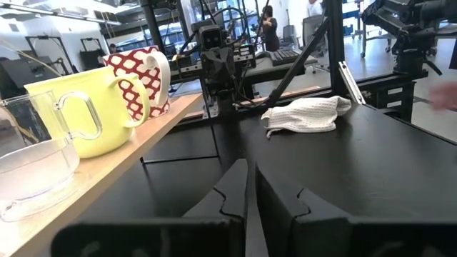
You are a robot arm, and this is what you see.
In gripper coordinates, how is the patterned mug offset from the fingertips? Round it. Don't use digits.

Fourteen centimetres to the left, four centimetres up and twenty-six centimetres forward

